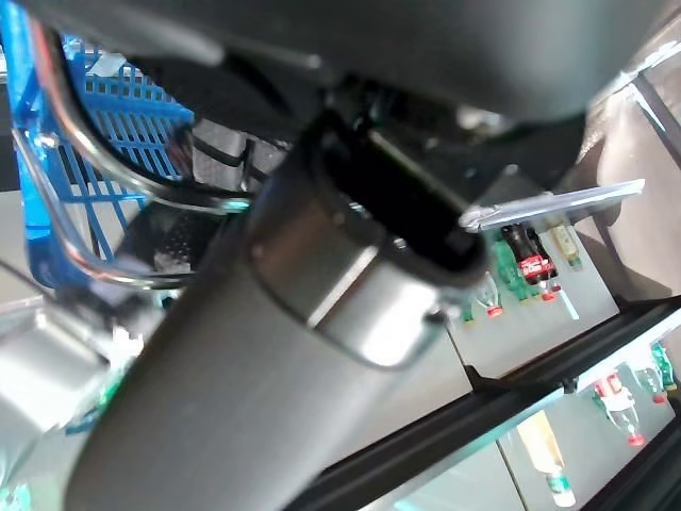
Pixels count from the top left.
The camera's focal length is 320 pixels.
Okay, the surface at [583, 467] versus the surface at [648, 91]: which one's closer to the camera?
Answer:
The surface at [583, 467].
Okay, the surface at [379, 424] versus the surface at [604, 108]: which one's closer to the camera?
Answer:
The surface at [379, 424].
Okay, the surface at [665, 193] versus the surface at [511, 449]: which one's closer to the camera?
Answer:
The surface at [511, 449].
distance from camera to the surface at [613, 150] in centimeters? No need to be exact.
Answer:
125 cm.
